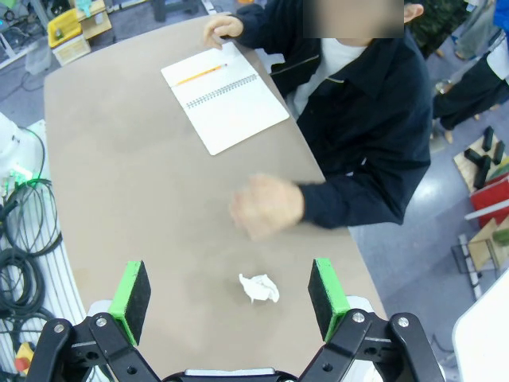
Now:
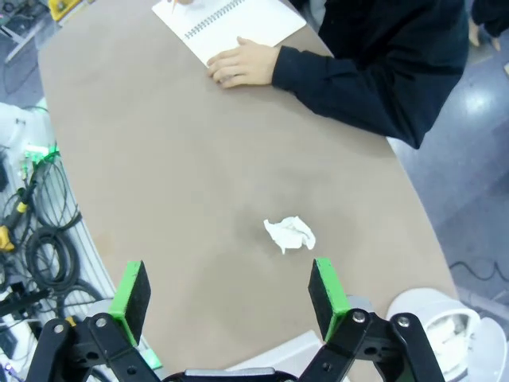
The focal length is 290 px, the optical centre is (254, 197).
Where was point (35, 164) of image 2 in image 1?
[17, 185]
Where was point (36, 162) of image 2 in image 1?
[19, 184]
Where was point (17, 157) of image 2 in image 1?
[1, 172]
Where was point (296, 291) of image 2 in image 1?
[258, 339]
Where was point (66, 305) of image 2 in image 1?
[23, 330]
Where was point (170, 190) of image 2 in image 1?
[155, 238]
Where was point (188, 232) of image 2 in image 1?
[167, 278]
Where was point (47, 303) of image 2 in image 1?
[4, 324]
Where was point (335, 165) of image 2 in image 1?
[299, 235]
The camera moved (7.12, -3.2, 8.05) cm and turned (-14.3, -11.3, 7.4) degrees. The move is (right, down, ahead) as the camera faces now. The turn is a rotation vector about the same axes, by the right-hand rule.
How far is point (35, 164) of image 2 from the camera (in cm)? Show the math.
Same point in image 1: (17, 185)
Lens distortion: too large to triangulate
Depth ≈ 66.4 cm
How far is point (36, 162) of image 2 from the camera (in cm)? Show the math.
Same point in image 1: (19, 184)
Lens distortion: too large to triangulate
Depth ≈ 66.9 cm
